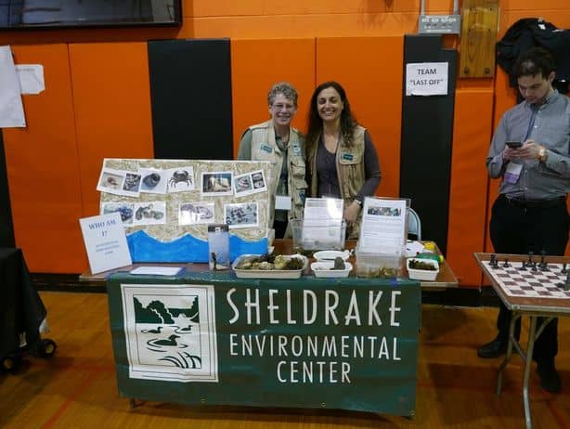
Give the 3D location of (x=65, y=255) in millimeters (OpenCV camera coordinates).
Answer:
(-1687, 317, 3787)

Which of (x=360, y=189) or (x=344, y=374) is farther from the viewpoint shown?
(x=360, y=189)

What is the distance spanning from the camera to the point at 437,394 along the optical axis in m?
2.40

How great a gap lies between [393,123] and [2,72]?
278 cm

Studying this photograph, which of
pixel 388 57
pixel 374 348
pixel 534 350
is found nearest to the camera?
pixel 374 348

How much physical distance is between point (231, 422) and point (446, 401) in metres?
1.01

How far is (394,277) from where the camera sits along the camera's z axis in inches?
78.3

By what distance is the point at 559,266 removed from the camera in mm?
2133

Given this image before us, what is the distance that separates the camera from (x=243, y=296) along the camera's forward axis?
2008 millimetres

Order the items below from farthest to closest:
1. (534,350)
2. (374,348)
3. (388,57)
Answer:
(388,57), (534,350), (374,348)

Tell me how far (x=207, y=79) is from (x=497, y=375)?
2.52 metres

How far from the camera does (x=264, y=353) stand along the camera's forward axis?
2070 mm

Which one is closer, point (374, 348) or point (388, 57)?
point (374, 348)

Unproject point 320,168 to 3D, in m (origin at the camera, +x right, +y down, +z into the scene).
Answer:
(0.19, -0.24, 2.61)

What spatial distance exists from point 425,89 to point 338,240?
1.46 meters

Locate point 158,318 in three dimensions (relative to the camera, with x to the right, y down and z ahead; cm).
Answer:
(-53, 44, 208)

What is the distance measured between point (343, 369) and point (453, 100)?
1.99m

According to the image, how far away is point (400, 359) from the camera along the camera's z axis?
2.01 meters

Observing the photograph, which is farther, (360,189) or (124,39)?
(124,39)

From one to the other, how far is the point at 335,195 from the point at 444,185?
107 cm

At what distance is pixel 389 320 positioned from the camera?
199 centimetres

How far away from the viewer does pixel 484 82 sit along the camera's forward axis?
319 cm

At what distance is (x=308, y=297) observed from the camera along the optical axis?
198cm
